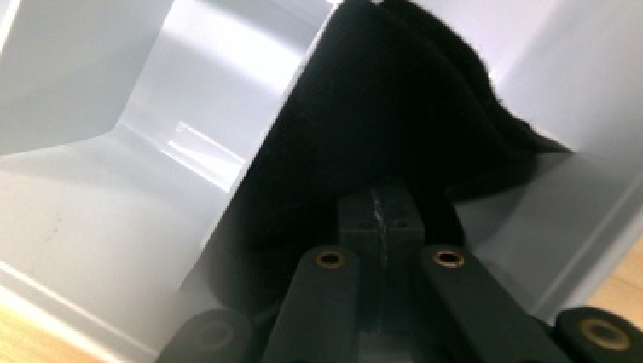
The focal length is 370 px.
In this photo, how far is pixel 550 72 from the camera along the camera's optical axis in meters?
0.105

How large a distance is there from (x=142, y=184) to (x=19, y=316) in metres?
0.106

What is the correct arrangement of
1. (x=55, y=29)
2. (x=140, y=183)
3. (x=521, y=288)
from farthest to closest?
(x=140, y=183), (x=55, y=29), (x=521, y=288)

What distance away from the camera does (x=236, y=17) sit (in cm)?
12.8

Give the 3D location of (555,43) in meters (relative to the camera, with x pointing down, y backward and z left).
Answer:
(-0.042, -0.109, -0.071)

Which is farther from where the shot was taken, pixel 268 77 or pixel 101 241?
pixel 268 77

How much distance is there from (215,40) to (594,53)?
11.4 cm

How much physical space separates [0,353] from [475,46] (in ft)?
0.763

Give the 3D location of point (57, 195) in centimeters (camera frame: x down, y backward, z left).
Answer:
(0.3, -9.3, 6.5)

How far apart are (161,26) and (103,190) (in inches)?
2.50

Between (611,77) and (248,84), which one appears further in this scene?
(248,84)

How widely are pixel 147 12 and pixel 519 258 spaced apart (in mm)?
128

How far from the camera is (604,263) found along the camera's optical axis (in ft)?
0.199

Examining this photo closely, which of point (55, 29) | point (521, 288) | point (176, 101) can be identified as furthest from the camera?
point (176, 101)

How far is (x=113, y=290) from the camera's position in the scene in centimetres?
7.6

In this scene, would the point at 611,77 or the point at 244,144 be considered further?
the point at 244,144

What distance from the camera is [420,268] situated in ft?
0.225

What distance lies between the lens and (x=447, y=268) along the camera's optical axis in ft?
0.216

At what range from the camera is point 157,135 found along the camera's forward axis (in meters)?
0.139

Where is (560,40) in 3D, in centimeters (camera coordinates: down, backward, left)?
(-4.2, -10.7, -7.1)

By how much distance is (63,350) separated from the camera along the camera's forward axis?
0.166m

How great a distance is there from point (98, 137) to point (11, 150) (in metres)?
0.031

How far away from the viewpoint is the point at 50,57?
3.71 inches
